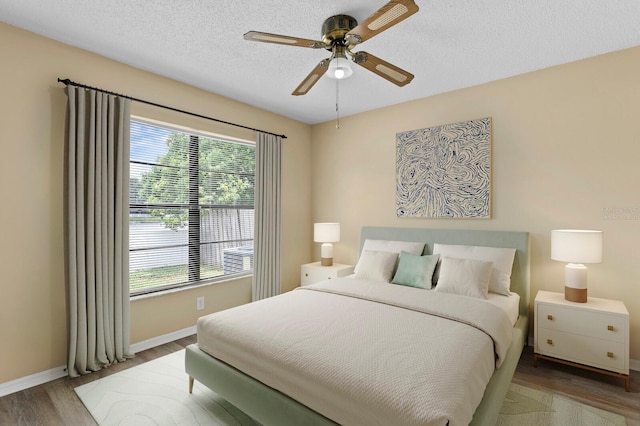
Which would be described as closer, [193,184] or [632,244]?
[632,244]

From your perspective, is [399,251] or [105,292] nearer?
[105,292]

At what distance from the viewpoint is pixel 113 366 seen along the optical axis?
2637 millimetres

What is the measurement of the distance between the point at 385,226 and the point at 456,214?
0.88 metres

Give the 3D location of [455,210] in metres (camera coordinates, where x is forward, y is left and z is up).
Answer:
(3.38, -1.48, 0.03)

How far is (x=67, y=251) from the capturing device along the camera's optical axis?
2445mm

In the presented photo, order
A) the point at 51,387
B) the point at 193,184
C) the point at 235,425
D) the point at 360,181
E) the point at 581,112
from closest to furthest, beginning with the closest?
the point at 235,425
the point at 51,387
the point at 581,112
the point at 193,184
the point at 360,181

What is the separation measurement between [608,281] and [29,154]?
4.79 meters

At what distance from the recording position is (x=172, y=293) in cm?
322

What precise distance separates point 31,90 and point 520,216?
14.2 ft

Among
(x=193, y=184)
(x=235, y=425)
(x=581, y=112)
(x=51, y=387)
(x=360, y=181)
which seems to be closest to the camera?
(x=235, y=425)

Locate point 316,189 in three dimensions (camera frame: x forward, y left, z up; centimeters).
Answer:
(475, 5, 36)

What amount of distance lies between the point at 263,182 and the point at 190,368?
7.59 feet

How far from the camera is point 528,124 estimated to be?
118 inches

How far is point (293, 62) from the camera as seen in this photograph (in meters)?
2.76

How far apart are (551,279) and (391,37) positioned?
2.61 m

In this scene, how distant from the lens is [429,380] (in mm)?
1396

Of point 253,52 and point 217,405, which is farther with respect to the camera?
point 253,52

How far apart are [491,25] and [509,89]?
1.10 metres

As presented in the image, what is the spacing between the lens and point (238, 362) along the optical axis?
1.91m

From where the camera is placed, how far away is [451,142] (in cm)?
340

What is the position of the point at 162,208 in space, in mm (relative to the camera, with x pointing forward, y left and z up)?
(3180, 1617, 46)

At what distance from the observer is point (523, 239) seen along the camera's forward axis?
2930 mm
